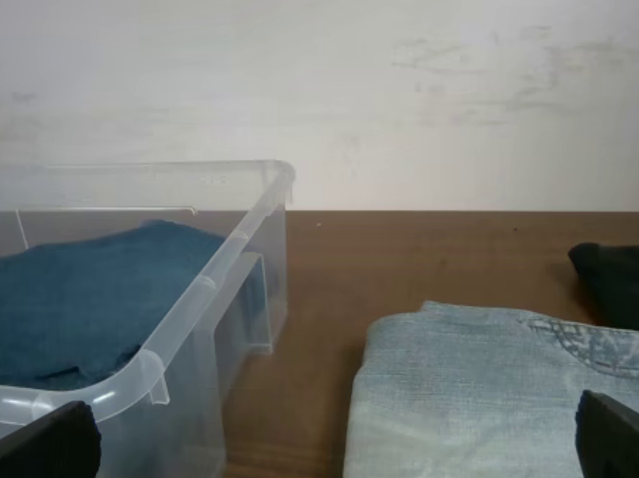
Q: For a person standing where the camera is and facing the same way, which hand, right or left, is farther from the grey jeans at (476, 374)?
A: Left
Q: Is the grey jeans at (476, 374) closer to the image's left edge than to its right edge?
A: No
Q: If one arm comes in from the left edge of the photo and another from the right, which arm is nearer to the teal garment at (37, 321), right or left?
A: Left
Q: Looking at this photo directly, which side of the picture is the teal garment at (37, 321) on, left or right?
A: Left
